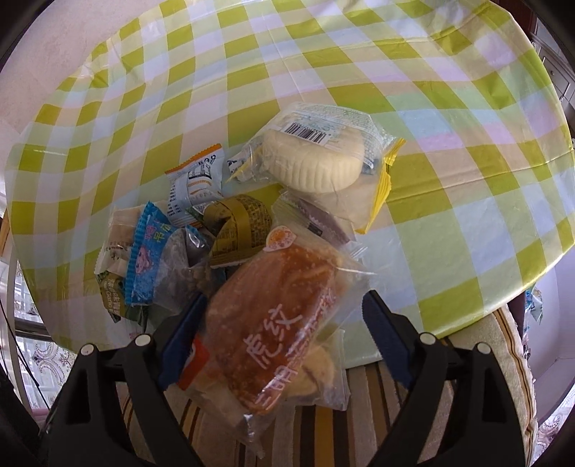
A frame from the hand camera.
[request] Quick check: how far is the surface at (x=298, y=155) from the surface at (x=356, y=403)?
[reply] Approximately 15.0 centimeters.
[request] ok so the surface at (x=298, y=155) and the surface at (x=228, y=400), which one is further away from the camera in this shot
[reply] The surface at (x=298, y=155).
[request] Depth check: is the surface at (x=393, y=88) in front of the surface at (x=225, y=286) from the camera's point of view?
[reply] No.
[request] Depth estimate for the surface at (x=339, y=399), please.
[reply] Approximately 10.0 centimeters.
